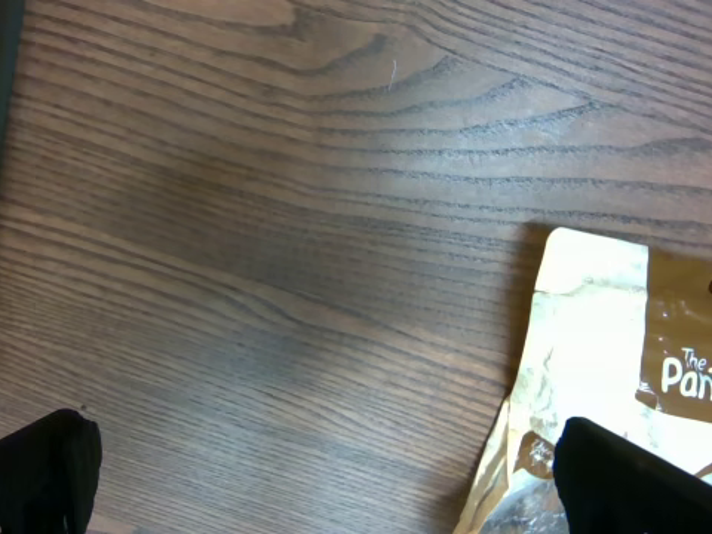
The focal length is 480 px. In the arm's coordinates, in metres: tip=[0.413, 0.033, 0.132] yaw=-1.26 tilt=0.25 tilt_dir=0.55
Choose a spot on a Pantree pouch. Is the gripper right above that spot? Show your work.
Pantree pouch: pixel (657, 349)
Spot straight below the gripper: (338, 277)
Gap right in the picture ≈ 0.130 m
Gap up in the picture ≈ -0.018 m
Picture right, in the arm's axes = (cos(yaw), sin(yaw)) = (cos(-1.26), sin(-1.26)) = (0.306, -0.952)
Picture up, in the arm's axes = (-sin(yaw), cos(yaw)) = (0.952, 0.306)
Move = gap right · picture right + gap up · picture up = 0.130 · (0.306, -0.952) + (-0.018) · (0.952, 0.306) = (0.023, -0.129) m
New position = tip + move = (0.413, 0.033) + (0.023, -0.129) = (0.436, -0.096) m
Length of the move = √(0.023² + (-0.129)²) = 0.131 m
Lined up (within 0.02 m)? 0.131 ≥ 0.02, so no
